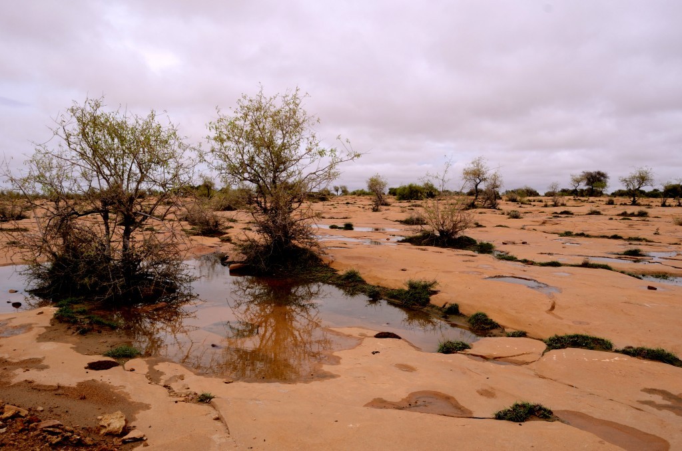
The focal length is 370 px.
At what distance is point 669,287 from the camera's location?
966cm

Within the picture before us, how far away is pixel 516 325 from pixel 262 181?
873 cm

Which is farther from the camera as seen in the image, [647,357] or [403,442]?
[647,357]

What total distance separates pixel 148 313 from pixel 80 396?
3.96m

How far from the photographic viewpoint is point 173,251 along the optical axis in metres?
9.38

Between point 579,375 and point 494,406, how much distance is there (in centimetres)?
190

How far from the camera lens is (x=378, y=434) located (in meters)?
3.69

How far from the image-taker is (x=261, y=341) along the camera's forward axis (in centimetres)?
680

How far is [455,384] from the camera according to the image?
5.01m

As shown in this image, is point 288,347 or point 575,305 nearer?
point 288,347

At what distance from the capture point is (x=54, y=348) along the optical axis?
5609 mm

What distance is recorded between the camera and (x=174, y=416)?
155 inches

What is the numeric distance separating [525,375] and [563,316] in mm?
2763

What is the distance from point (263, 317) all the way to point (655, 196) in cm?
6041

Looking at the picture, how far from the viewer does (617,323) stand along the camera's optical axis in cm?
704

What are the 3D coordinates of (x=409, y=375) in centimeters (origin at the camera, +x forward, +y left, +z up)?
(530, -97, -214)

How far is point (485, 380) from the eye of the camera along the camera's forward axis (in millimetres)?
5141

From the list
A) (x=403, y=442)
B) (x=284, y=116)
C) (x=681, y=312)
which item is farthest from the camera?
(x=284, y=116)

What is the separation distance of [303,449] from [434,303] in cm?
611

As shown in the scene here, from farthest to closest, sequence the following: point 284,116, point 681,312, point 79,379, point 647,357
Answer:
point 284,116 > point 681,312 > point 647,357 > point 79,379

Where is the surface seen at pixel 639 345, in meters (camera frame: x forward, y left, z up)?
(6.14, -4.93, -1.98)

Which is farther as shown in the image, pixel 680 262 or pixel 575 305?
pixel 680 262

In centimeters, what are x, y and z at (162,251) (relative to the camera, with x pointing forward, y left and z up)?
(905, 435, -62)
